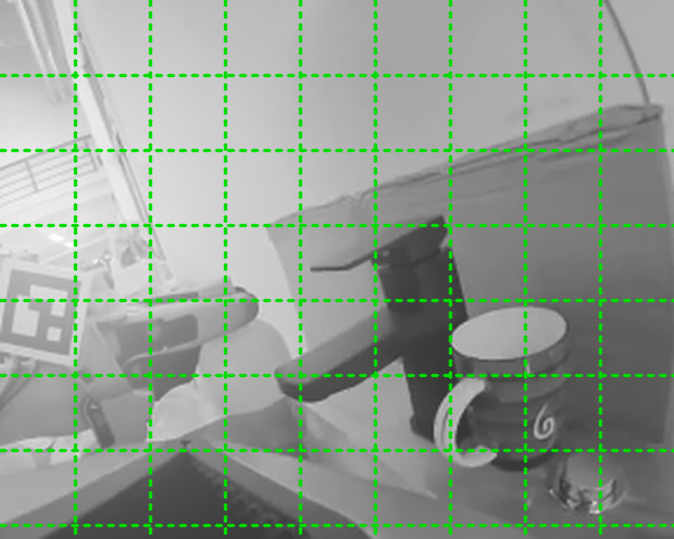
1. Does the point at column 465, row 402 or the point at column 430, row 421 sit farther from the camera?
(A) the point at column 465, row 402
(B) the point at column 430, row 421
(B) the point at column 430, row 421
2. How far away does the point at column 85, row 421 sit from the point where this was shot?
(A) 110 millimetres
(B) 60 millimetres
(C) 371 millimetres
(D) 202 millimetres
(D) 202 millimetres
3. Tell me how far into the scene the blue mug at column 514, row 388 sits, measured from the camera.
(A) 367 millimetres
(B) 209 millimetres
(B) 209 millimetres
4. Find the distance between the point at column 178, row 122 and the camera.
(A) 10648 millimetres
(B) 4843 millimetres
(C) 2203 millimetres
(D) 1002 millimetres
(D) 1002 millimetres
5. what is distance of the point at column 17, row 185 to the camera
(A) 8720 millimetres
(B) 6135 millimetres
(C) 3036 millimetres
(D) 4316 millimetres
(D) 4316 millimetres
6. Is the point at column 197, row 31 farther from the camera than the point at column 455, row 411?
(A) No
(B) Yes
(B) Yes
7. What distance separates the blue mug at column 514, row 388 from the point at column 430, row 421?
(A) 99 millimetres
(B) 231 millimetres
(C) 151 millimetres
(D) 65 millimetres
(A) 99 millimetres
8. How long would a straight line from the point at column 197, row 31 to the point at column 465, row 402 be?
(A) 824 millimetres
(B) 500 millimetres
(A) 824 millimetres
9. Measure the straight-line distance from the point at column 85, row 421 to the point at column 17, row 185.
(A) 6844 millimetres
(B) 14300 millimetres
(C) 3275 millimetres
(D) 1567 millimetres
(A) 6844 millimetres
